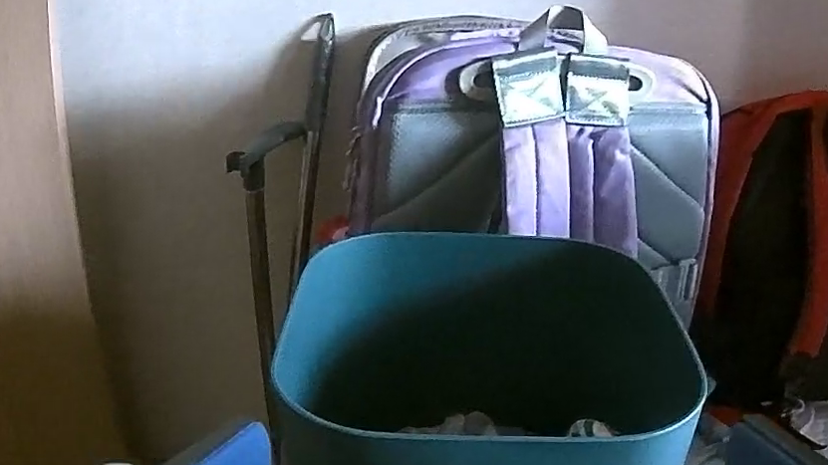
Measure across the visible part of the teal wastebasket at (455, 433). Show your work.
Physical size ≈ 19.6 cm
Edge pixels: (281, 433), (692, 433)
Size in the image = 692 - 281 = 411 px
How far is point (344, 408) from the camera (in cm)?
52.6
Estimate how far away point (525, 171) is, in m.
0.547
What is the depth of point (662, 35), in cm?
74.6
